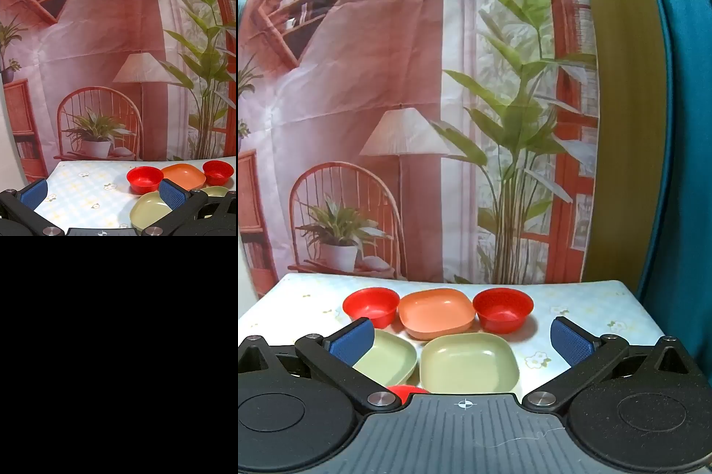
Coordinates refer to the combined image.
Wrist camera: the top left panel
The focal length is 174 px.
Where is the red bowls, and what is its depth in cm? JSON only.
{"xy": [144, 178], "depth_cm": 57.6}
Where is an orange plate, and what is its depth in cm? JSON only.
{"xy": [183, 175], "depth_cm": 57.1}
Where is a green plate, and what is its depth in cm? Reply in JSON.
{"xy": [149, 211], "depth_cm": 44.3}
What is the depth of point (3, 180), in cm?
105.8
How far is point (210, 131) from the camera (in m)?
0.68
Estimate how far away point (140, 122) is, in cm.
75.7
